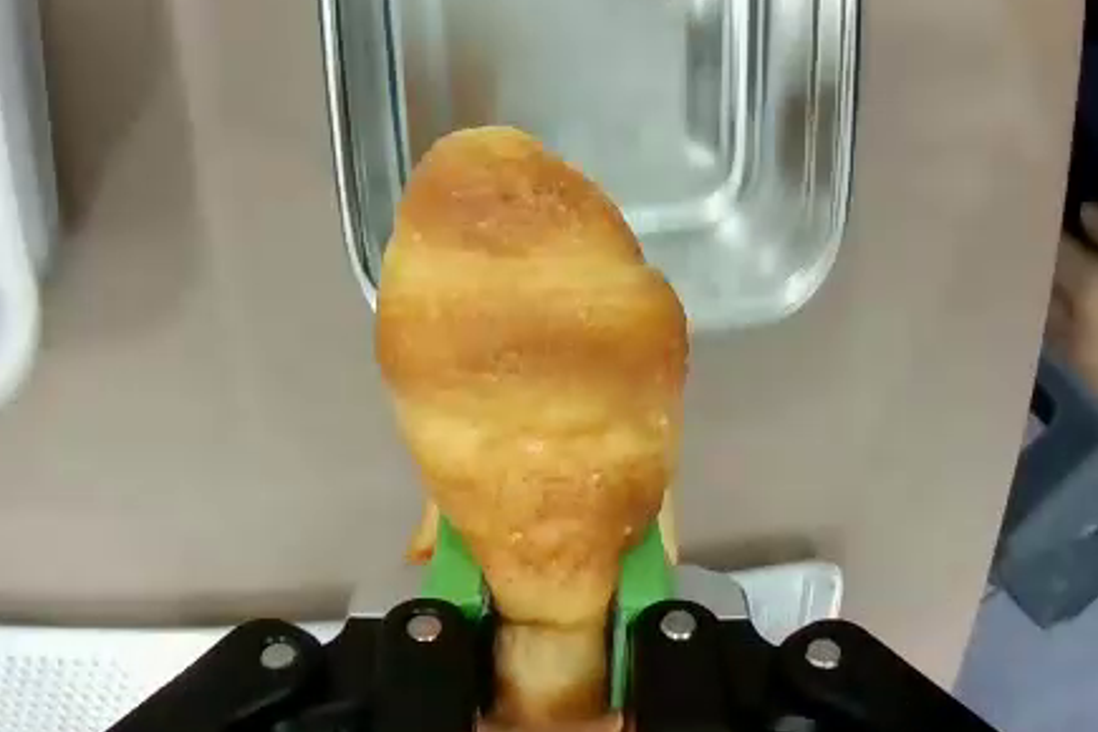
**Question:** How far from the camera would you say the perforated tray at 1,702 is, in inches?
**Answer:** Estimated at 12.4 in.

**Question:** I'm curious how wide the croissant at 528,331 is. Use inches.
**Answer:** It measures about 1.5 in.

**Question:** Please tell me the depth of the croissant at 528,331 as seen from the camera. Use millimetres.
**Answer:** Roughly 112 mm.

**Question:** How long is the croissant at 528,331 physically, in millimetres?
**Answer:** It measures roughly 63 mm.

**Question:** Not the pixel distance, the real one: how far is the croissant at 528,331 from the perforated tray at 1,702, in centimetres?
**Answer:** That's roughly 35.9 cm.

